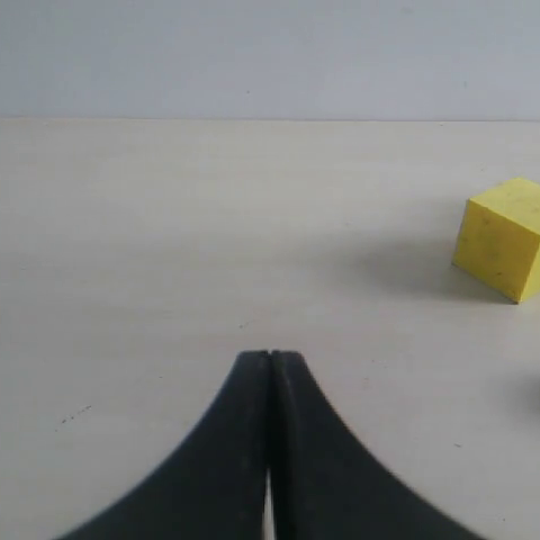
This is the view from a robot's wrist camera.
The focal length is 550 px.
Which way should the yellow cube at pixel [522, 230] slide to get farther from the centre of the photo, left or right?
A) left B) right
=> B
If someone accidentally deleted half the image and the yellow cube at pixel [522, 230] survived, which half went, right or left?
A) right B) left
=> B
